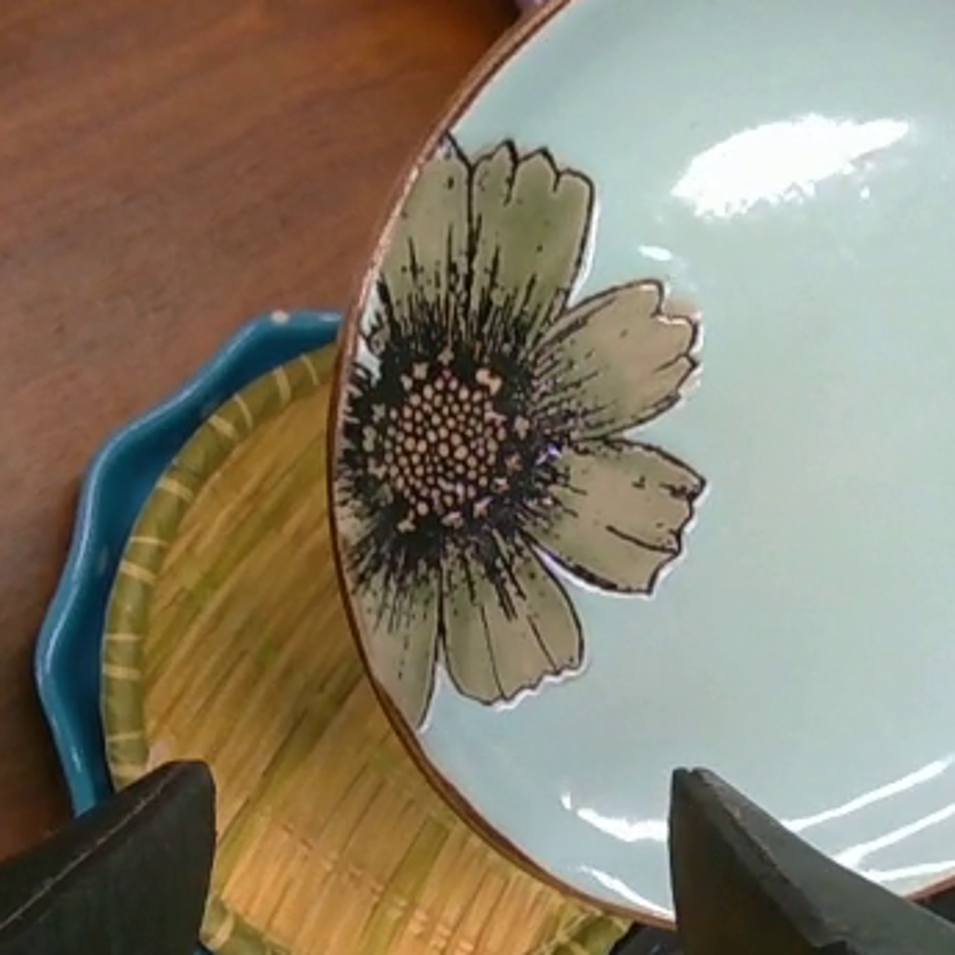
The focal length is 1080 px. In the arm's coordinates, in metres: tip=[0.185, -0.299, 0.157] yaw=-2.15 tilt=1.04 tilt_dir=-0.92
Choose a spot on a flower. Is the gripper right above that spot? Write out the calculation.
Flower: at (491, 474)
Where the gripper would land: (175, 766)
Offset right in the image ≈ 0.029 m
Offset up in the image ≈ 0.056 m
Image right, in the arm's axes = (cos(yaw), sin(yaw)) = (cos(-2.15), sin(-2.15)) = (-0.547, -0.837)
Image up, in the arm's axes = (-sin(yaw), cos(yaw)) = (0.837, -0.547)
Move = offset right × image right + offset up × image up = 0.029 × (-0.547, -0.837) + 0.056 × (0.837, -0.547) = (0.031, -0.055) m
Goal = tip + move = (0.185, -0.299) + (0.031, -0.055) = (0.216, -0.354) m
Length of the move = √(0.031² + (-0.055)²) = 0.063 m
Lined up (within 0.02 m)? 0.063 ≥ 0.02, so no
